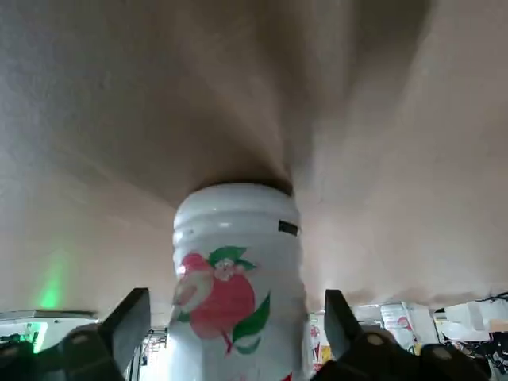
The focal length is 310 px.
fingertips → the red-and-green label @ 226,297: 1.6 inches
